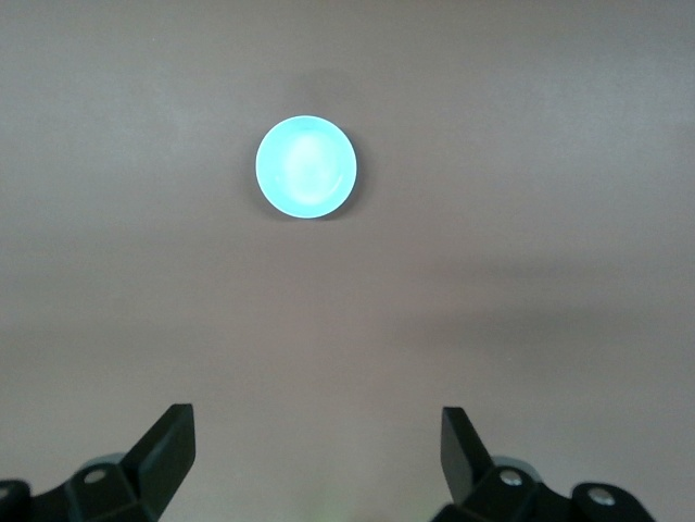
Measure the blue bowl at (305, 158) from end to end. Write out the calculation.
Real size ≈ 12.3 cm
Edge pixels: (306, 115), (306, 218)
Size in the image = 218 - 115 = 103 px
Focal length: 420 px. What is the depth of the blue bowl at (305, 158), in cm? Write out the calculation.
Depth = focal length * real size / size in the image = 420 * 12.3 / 103 = 50.2 cm
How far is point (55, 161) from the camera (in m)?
0.540
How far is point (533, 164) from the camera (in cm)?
54.3
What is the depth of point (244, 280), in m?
0.572
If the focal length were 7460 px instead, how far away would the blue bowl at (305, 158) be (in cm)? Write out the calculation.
Depth = focal length * real size / size in the image = 7460 * 12.3 / 103 = 890.9 cm
